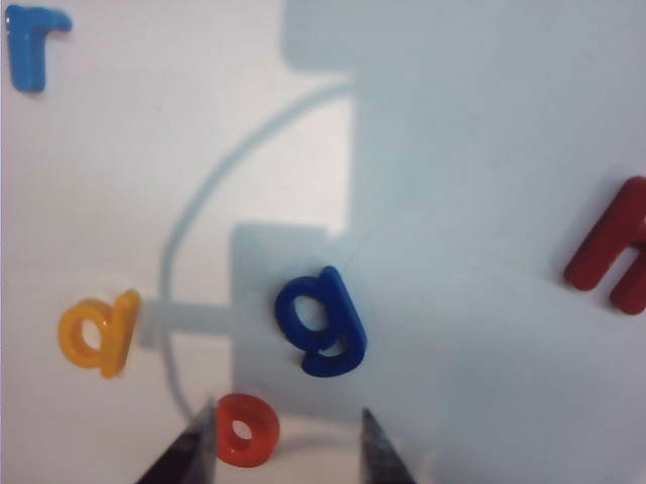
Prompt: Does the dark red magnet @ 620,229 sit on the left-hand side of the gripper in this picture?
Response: No

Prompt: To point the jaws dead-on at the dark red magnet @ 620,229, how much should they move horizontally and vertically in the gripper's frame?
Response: 83 mm right, then 22 mm up.

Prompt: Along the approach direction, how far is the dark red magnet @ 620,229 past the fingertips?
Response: 42 mm forward.

